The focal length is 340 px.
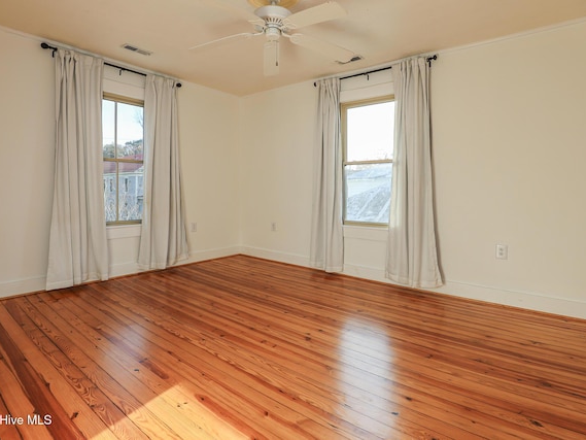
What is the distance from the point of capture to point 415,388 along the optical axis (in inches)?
74.3

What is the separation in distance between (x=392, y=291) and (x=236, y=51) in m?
3.12

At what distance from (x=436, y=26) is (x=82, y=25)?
3204 millimetres

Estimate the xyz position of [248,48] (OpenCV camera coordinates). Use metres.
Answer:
(-0.47, -1.80, 3.52)

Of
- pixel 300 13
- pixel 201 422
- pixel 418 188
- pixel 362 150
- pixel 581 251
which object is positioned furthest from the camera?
pixel 362 150

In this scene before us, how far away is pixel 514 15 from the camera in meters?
2.84

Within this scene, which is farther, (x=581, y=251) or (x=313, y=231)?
(x=313, y=231)

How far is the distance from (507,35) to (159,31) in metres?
3.29

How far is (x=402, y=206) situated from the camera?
3760 mm

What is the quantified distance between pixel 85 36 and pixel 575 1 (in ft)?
14.0

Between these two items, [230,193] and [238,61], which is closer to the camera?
[238,61]

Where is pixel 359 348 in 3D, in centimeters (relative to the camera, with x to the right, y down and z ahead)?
(47, 90, 236)

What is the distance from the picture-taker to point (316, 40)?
2.56m

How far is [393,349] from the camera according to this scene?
7.72ft

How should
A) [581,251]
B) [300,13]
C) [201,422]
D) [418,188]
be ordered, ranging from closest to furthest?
[201,422] < [300,13] < [581,251] < [418,188]

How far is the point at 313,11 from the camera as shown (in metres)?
2.20

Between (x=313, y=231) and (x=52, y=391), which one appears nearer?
(x=52, y=391)

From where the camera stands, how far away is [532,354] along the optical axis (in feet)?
7.62

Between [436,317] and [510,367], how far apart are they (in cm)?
83

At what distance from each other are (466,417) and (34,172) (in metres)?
4.16

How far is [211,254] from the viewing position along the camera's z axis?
17.0ft

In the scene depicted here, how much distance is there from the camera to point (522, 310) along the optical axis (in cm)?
316

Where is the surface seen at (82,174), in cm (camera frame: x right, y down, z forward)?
(-229, -49, 361)
